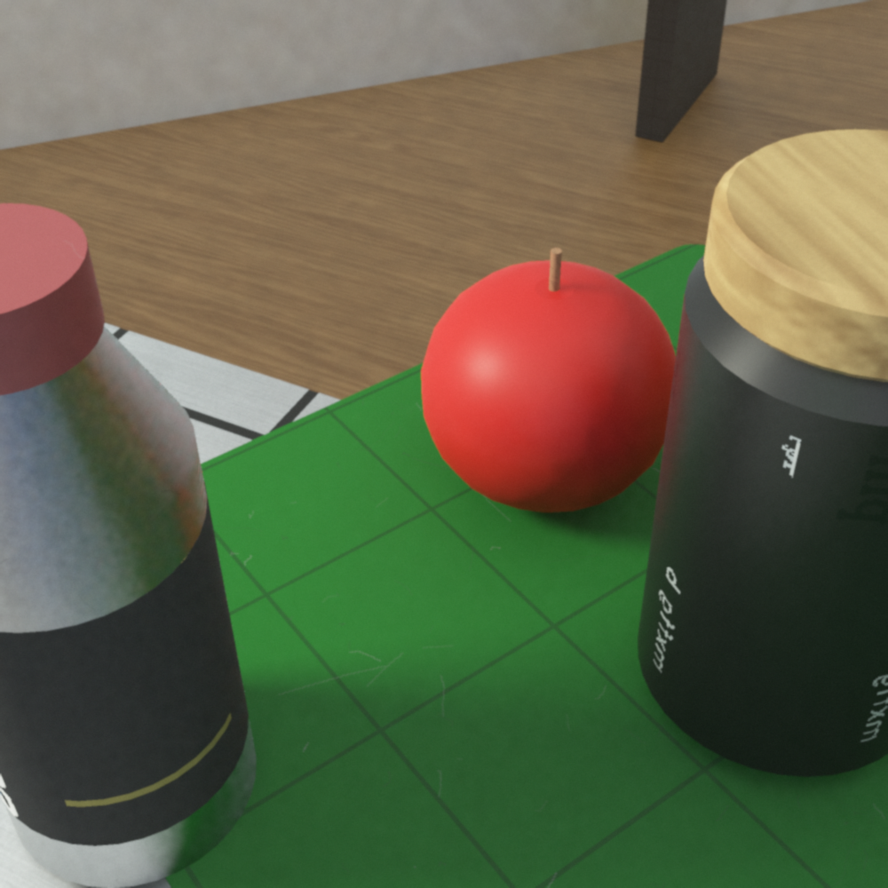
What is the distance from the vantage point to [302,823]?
251 mm

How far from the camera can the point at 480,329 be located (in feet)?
0.94

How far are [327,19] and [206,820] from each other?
244.8cm

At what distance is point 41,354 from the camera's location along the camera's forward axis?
173 millimetres

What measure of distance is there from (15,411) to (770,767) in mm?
160

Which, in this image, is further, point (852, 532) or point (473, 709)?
point (473, 709)

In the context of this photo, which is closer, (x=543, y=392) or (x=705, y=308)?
(x=705, y=308)

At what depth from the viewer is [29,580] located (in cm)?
18.4

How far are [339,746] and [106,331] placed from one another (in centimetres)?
11.2

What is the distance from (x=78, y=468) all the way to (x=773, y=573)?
0.383ft

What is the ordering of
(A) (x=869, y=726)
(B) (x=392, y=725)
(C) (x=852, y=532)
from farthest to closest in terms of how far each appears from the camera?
(B) (x=392, y=725)
(A) (x=869, y=726)
(C) (x=852, y=532)

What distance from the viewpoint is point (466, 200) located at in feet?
7.46

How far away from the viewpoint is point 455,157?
2.39m

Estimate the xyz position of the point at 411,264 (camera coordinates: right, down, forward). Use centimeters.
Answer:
(-5.5, -30.3, 211.9)

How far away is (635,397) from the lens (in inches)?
11.12

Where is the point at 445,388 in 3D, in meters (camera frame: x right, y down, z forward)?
(0.000, -0.013, 0.290)

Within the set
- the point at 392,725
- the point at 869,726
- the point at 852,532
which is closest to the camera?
the point at 852,532

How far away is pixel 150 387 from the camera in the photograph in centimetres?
19.8

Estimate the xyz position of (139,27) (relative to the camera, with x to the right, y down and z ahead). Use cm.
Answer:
(-57.6, -79.0, 238.5)

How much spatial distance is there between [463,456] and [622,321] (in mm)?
48

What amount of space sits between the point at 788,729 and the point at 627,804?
36 mm

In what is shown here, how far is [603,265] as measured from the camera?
6.922 ft
